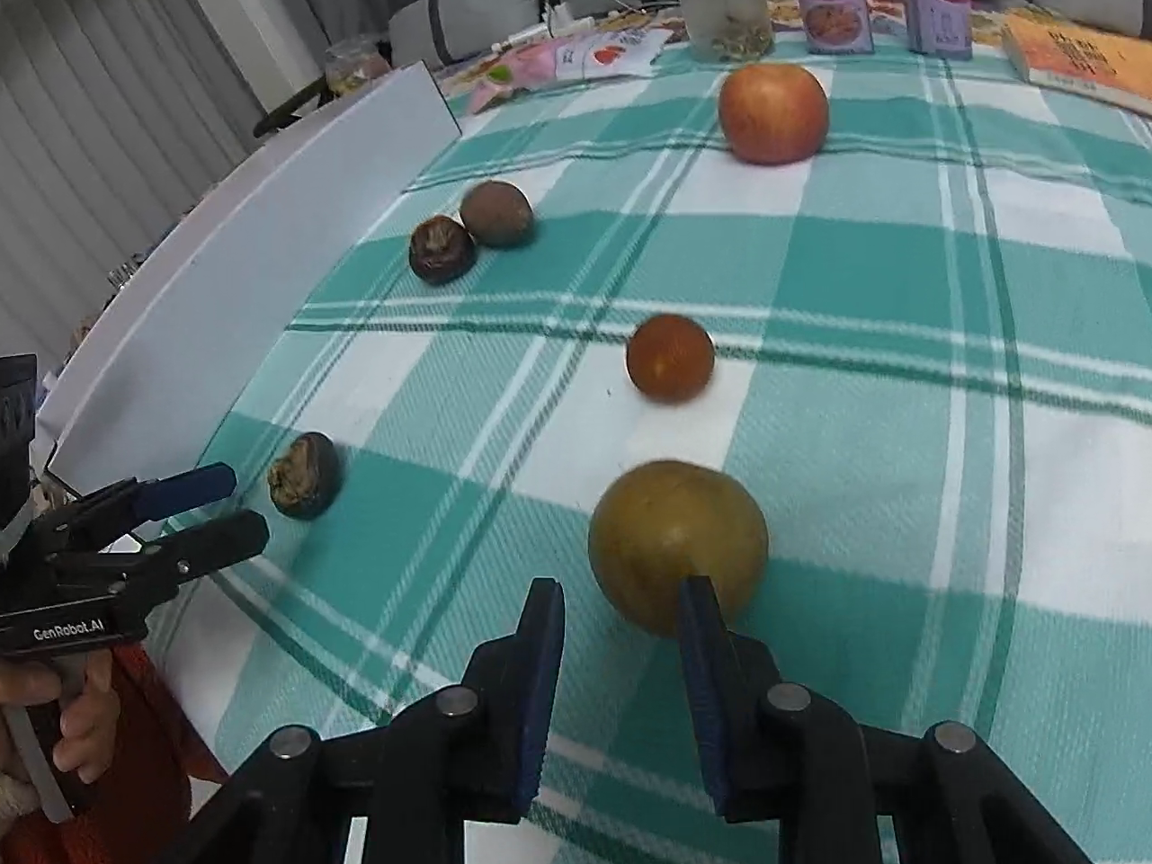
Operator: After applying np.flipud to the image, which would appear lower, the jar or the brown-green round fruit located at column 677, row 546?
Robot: the jar
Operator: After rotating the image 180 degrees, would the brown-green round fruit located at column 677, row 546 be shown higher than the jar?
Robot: yes
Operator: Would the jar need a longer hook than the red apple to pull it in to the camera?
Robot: yes
